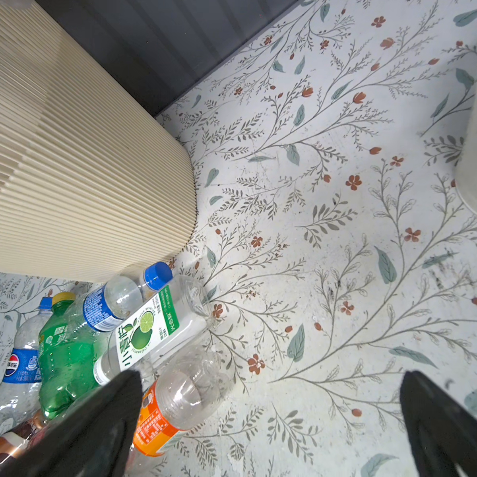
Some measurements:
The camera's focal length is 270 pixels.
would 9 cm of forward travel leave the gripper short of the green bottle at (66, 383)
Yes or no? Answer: yes
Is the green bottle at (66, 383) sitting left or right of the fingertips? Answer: left
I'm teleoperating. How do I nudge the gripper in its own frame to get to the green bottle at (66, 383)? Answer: left by 25.0 cm, down by 21.7 cm and forward by 15.7 cm
